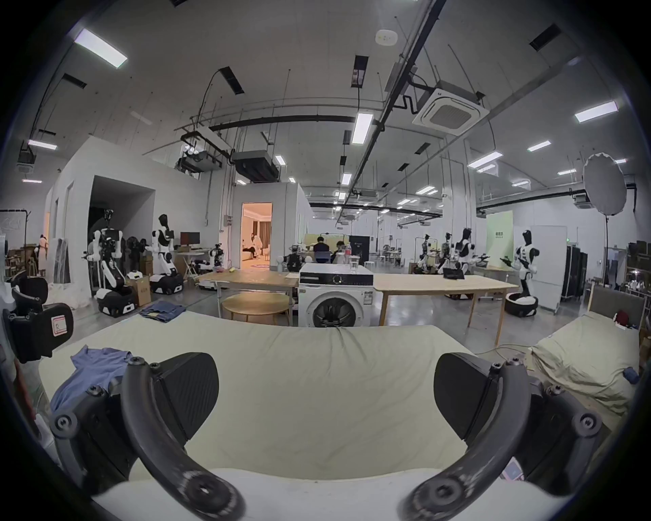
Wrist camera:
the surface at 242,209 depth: 6.21m
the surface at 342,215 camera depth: 8.20m
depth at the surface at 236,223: 6.23m
